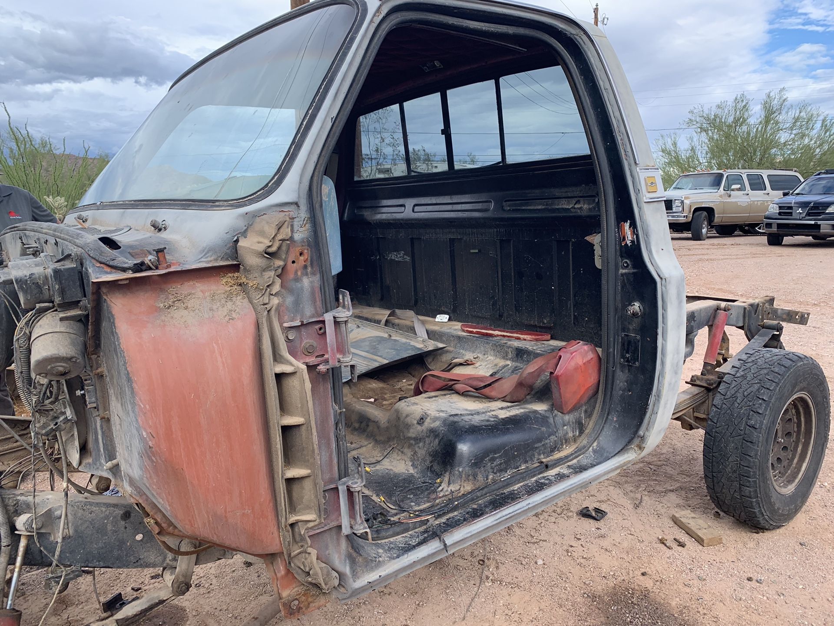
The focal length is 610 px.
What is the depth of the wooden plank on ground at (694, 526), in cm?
306.2
